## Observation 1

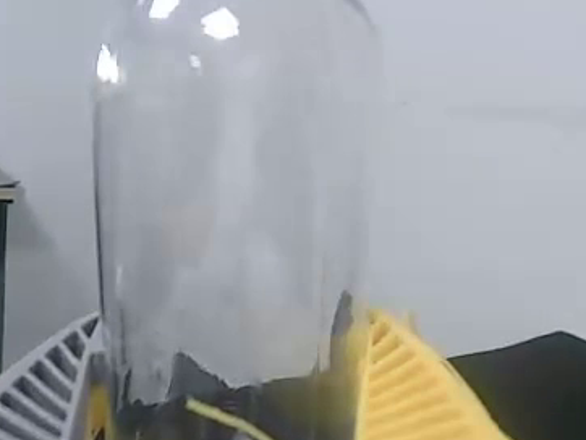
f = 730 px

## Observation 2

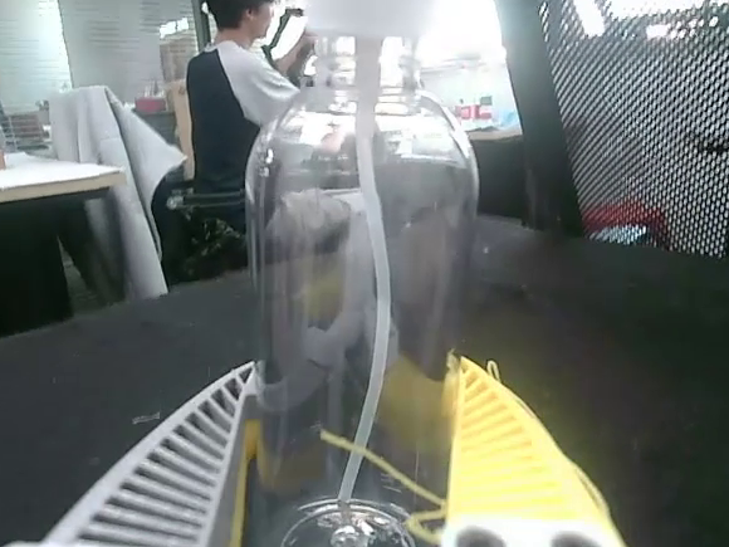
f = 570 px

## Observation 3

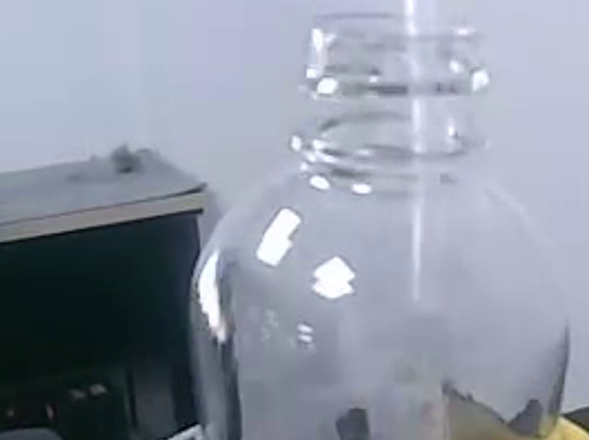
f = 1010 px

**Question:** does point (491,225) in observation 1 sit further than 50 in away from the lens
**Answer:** no

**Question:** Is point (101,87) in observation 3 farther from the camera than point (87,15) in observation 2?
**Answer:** no

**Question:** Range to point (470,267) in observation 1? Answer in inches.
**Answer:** 25.4

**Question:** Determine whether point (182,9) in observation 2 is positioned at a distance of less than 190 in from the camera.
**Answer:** yes

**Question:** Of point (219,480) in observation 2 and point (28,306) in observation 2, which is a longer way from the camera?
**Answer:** point (28,306) in observation 2

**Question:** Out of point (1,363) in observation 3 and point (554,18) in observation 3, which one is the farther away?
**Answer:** point (1,363) in observation 3

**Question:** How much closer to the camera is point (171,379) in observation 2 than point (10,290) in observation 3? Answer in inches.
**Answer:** 42.8

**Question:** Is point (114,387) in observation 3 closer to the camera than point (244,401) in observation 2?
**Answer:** no

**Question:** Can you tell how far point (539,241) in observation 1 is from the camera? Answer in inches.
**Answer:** 23.3

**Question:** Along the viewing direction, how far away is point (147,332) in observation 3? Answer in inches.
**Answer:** 57.0

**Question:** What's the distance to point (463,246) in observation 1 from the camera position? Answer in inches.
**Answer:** 25.5

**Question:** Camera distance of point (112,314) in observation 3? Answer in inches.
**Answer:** 56.1

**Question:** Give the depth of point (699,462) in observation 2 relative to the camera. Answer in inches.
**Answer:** 8.1

